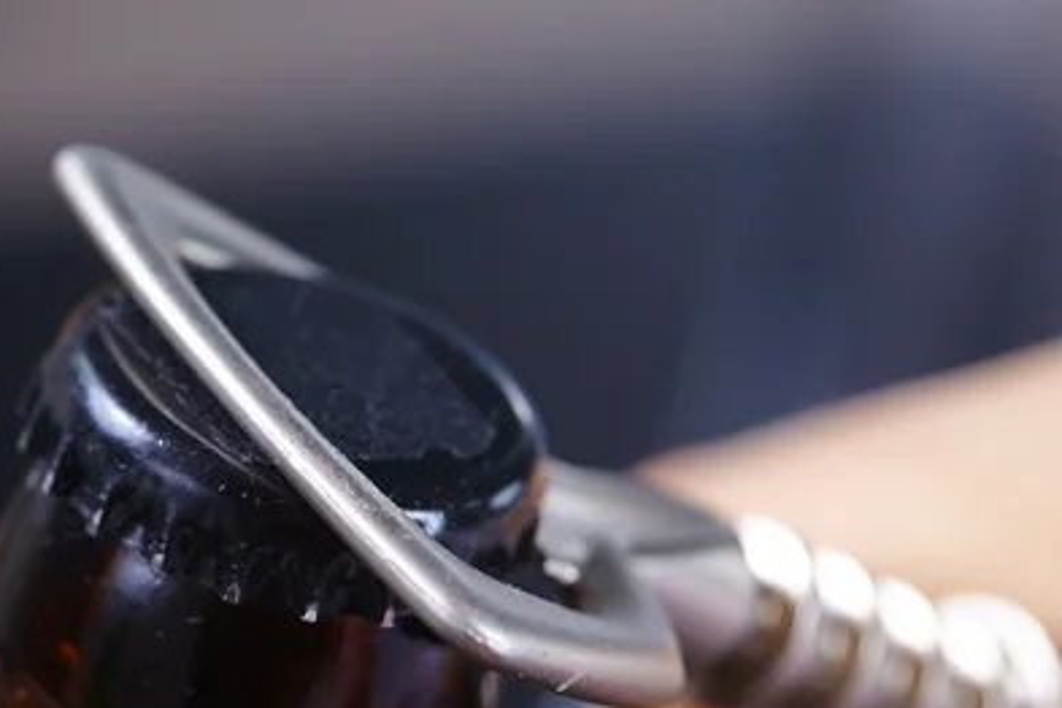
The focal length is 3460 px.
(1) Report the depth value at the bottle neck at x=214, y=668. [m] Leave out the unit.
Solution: 0.201
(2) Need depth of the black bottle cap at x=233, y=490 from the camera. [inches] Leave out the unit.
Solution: 7.6
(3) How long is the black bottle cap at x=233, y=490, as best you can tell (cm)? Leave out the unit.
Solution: 2.9
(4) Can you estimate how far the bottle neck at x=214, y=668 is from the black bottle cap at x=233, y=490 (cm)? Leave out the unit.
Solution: 1.4
